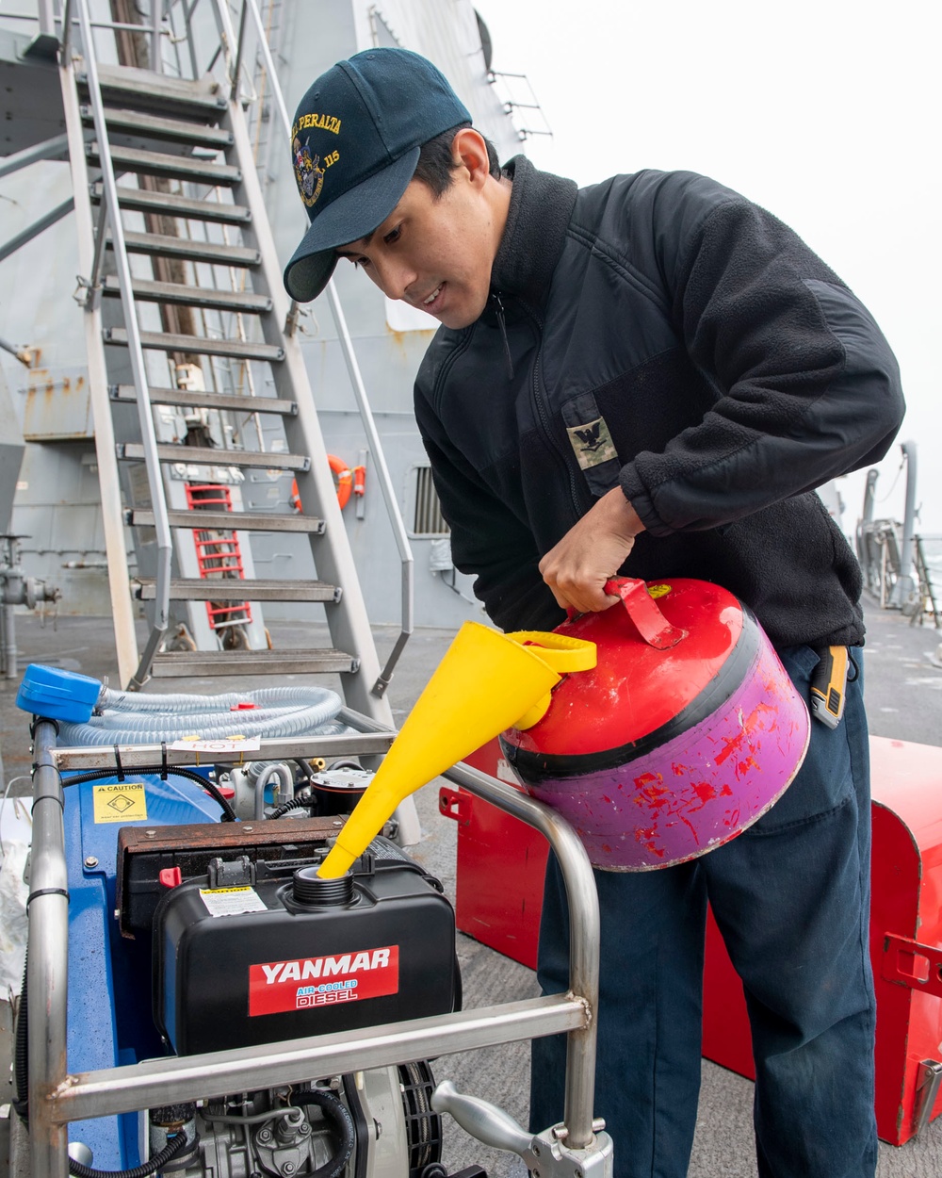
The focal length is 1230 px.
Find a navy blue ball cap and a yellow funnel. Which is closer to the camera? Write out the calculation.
Navy blue ball cap: pixel (361, 152), depth ≈ 117.1 cm
Yellow funnel: pixel (462, 719), depth ≈ 105.2 cm
Comparison: 105.2 < 117.1
Closer: yellow funnel
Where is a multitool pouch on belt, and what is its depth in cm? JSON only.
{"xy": [829, 686], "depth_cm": 125.8}
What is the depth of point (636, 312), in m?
1.230
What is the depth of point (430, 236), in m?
1.207
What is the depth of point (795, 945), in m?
1.249
